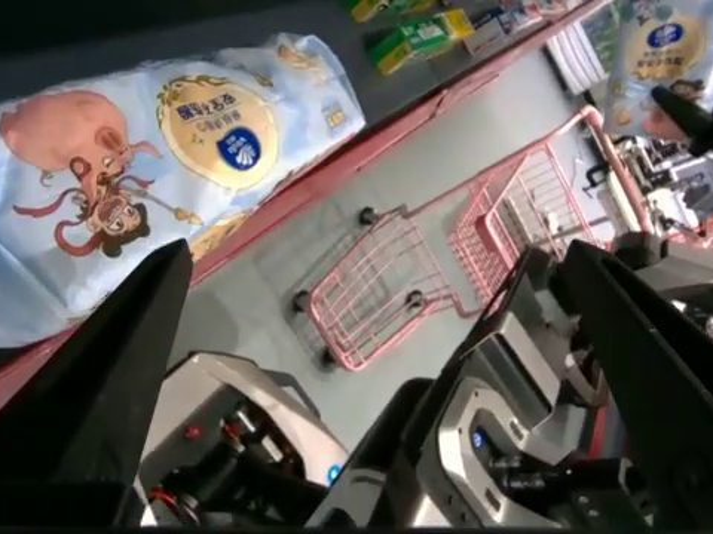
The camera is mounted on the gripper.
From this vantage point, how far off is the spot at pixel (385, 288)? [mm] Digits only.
1922

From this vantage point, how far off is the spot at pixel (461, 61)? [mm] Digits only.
678

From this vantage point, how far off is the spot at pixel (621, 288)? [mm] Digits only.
103

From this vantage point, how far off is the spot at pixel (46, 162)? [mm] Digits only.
163

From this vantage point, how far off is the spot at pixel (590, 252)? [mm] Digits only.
118

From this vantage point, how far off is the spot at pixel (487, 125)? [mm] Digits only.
3061

